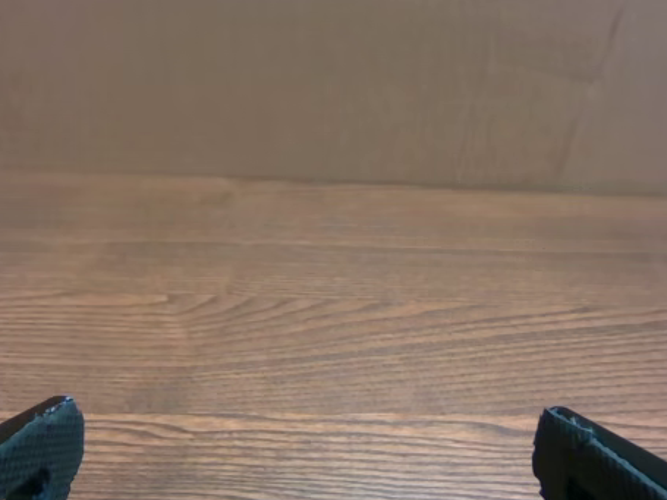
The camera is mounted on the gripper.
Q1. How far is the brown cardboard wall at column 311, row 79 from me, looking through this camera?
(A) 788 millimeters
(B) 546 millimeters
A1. (B) 546 millimeters

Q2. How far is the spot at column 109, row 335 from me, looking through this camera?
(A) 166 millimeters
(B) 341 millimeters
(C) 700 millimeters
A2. (B) 341 millimeters

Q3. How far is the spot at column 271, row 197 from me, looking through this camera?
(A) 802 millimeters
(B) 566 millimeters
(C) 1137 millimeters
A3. (B) 566 millimeters

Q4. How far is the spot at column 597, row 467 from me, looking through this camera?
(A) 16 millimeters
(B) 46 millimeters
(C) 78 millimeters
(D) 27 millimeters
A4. (C) 78 millimeters

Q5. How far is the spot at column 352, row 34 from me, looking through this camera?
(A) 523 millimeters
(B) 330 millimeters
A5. (A) 523 millimeters

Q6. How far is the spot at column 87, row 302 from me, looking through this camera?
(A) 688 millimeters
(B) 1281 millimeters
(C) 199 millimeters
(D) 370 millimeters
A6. (D) 370 millimeters

